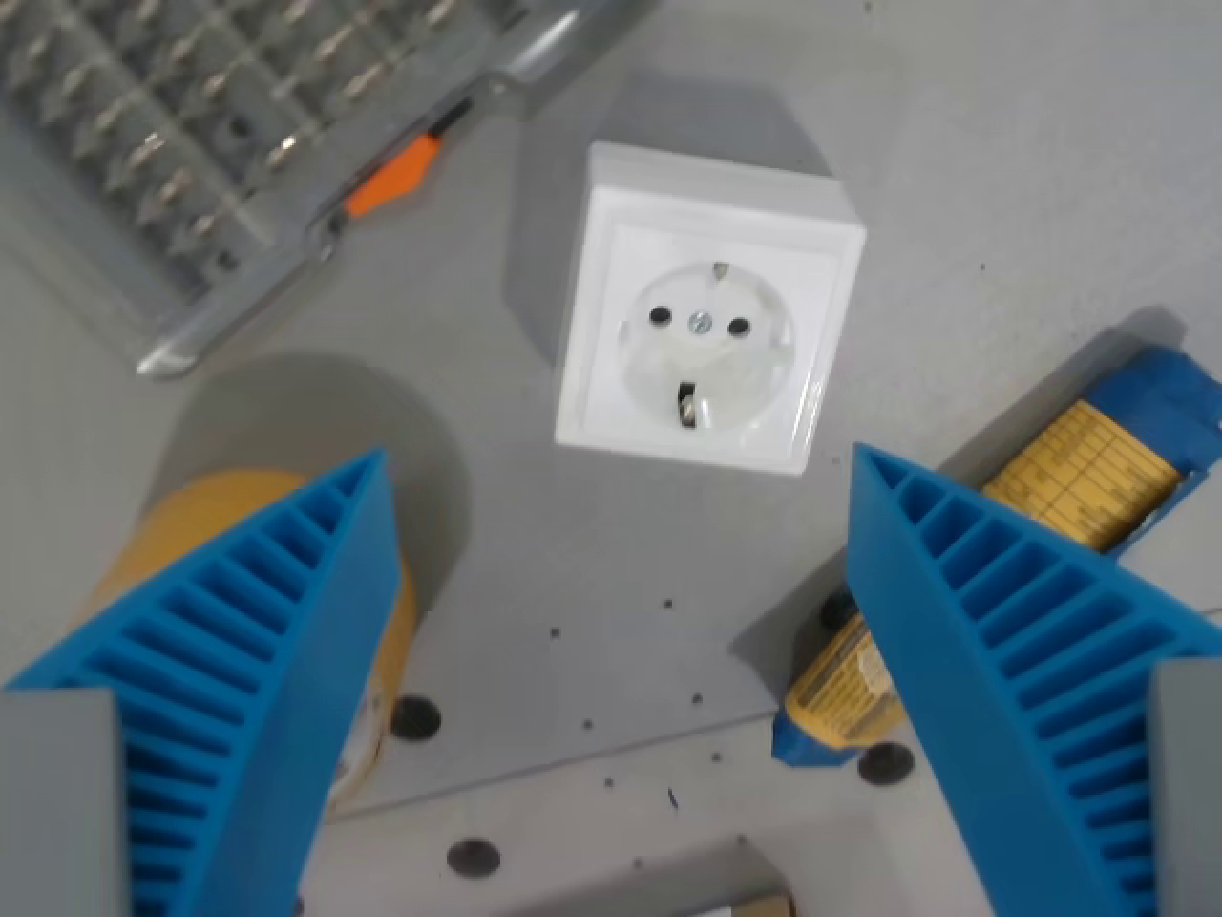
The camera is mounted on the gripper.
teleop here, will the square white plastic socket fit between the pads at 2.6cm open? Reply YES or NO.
NO
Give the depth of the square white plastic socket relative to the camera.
About 26.5cm
